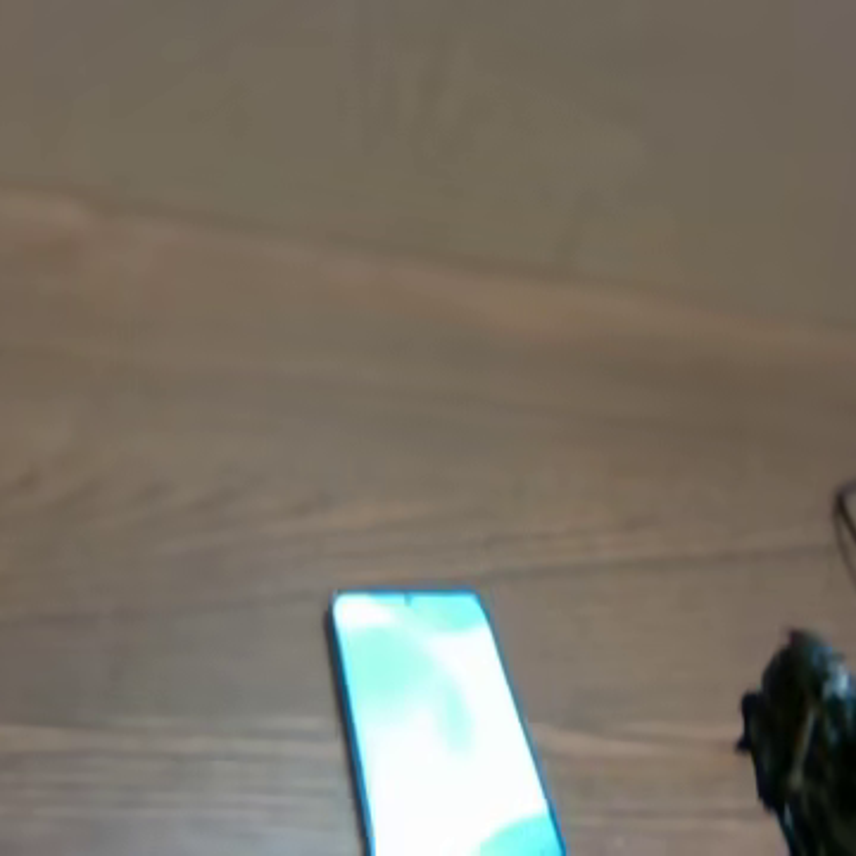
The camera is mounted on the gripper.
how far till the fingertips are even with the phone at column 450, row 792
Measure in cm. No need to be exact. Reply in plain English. That'd be 13 cm.
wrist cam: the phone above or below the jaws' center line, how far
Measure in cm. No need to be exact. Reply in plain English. Estimate: 18 cm down.
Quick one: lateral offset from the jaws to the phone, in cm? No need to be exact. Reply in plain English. 4 cm to the right, more or less.
